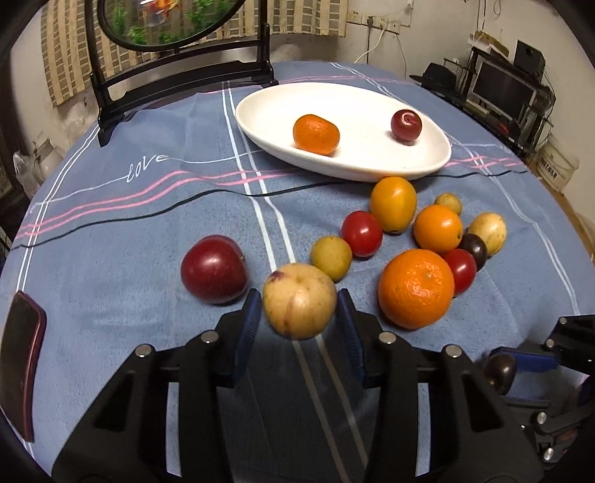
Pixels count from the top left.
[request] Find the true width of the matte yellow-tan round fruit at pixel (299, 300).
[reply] 3.7 cm
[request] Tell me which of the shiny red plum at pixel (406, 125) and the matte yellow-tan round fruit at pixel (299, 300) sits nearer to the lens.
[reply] The matte yellow-tan round fruit
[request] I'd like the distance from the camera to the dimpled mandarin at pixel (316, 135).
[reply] 18.7 cm
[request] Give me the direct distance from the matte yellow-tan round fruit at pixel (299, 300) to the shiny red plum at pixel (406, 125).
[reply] 23.5 cm
